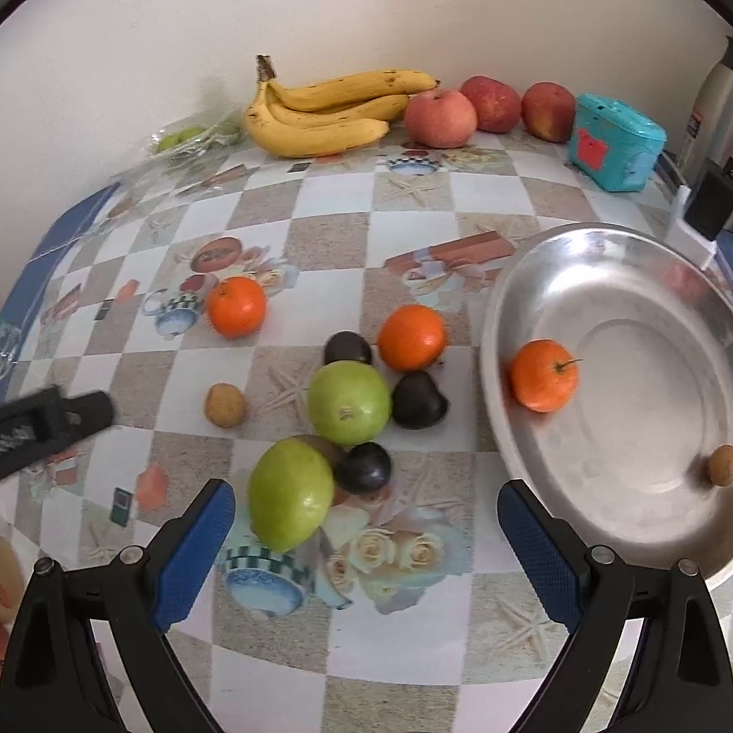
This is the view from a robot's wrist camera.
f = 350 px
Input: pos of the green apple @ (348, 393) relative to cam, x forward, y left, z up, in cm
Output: (14.0, 0.6, -0.2)
